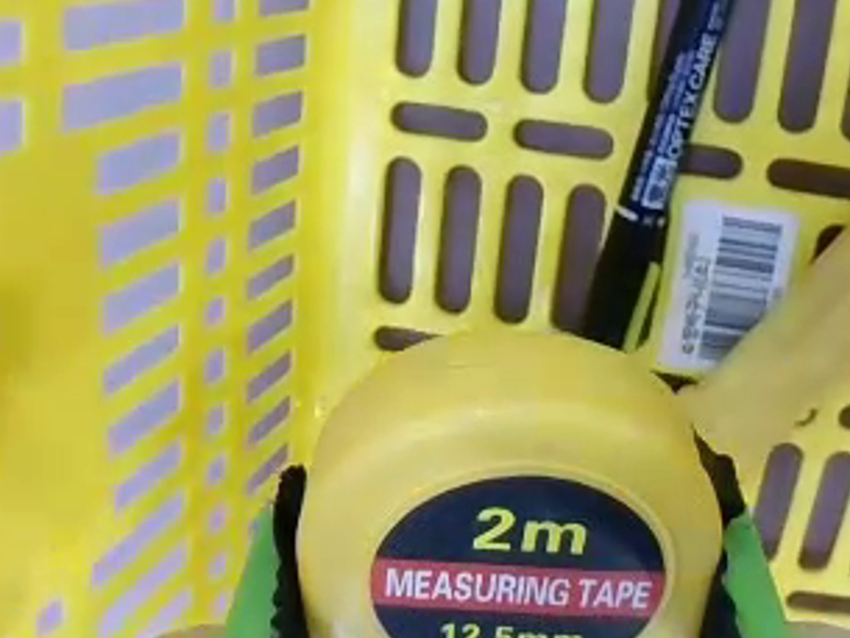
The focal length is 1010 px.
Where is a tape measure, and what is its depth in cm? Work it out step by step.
Position in the image: (508, 544)
Edge pixels: (305, 512), (720, 525)
Size in pixels = sqrt((720 - 305)^2 + (525 - 512)^2) = 415 px
Real size: about 5.1 cm
Distance = focal length * real size / size in pixels = 1010 * 5.1 / 415 = 12.4 cm
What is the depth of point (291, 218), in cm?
21.7
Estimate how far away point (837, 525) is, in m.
0.23
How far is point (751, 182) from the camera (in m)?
0.21
